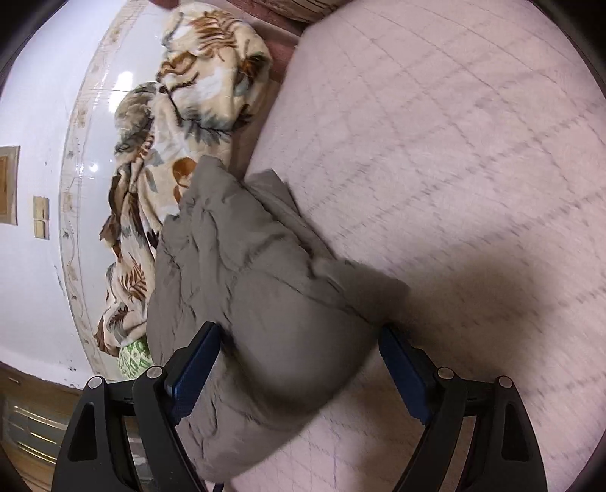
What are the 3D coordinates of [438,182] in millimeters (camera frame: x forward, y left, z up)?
(95, -68, 38)

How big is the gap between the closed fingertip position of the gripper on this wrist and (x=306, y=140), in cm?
17.7

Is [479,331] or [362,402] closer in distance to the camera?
[479,331]

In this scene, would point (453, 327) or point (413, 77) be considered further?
point (413, 77)

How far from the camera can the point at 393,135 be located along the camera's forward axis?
0.121 m

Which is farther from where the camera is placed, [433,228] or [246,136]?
[246,136]

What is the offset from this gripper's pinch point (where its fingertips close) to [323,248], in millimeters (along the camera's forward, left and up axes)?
(22, -14, 45)

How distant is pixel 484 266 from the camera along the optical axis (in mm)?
73

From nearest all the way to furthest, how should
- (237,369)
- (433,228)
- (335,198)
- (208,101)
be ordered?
(433,228) → (237,369) → (335,198) → (208,101)

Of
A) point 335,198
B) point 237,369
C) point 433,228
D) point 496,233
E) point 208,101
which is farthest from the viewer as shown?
point 208,101

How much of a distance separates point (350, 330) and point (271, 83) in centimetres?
43.0

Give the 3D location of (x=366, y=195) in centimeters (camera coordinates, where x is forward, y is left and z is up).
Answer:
(13.7, -4.2, 4.1)

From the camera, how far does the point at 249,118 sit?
1.136 feet

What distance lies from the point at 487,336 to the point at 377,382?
6.4 cm

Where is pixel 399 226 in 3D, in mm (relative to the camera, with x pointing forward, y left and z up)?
(114, -53, 18)

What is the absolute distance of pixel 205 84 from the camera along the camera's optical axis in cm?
31.3

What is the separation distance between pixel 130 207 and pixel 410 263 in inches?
21.88

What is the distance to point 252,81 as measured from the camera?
292 millimetres

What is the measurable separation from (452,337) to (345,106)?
0.614ft

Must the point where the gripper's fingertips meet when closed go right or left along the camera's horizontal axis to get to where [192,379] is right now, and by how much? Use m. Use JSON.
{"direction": "left", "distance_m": 0.045}

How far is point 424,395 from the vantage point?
61 millimetres

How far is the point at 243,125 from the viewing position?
13.66 inches

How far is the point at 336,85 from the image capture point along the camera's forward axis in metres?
0.181

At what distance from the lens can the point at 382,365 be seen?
109mm

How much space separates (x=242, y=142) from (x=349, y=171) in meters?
0.289

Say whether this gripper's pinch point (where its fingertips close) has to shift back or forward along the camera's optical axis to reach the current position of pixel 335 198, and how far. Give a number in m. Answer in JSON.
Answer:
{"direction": "forward", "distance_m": 0.034}
